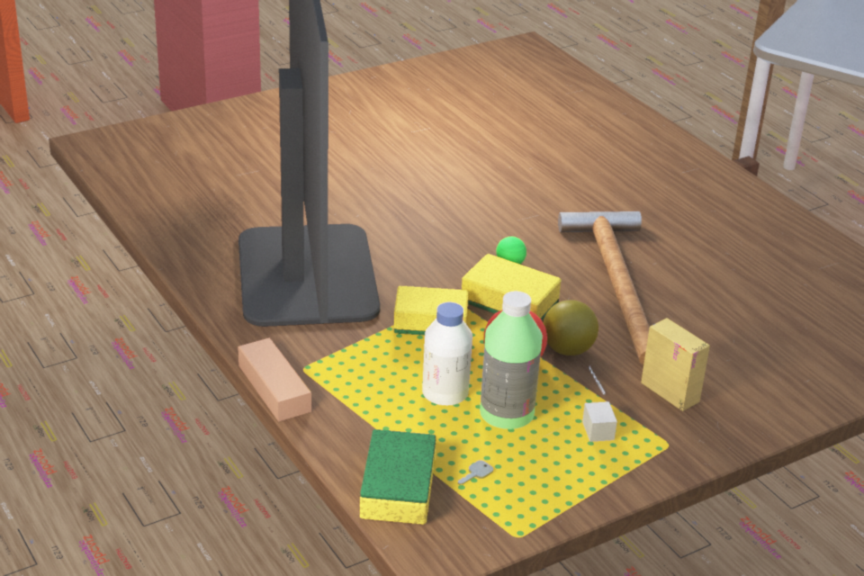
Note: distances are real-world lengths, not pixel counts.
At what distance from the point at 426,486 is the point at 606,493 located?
20.0 cm

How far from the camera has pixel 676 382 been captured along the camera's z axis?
5.488 feet

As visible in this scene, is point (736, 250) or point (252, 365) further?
point (736, 250)

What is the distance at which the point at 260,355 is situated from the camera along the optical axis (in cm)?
168.5

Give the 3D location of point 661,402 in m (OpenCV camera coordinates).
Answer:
(0.265, 0.133, 1.694)

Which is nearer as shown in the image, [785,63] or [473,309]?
[473,309]

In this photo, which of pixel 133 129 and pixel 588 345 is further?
pixel 133 129

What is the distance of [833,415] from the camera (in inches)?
66.45

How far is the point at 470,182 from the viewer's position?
6.895 feet

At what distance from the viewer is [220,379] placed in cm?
274.4

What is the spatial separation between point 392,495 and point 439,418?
180 mm

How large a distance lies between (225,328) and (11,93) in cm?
194.3

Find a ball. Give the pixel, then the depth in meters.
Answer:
(511, 250), 1.894 meters

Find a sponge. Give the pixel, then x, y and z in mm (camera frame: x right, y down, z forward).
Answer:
[508, 278], at (95, -12, 1831)

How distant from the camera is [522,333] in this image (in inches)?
62.26

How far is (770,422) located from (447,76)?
3.091ft

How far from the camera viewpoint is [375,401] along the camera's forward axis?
1.672 m

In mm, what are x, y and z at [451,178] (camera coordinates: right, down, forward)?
(28, -158, 2108)

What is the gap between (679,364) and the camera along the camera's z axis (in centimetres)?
166.0
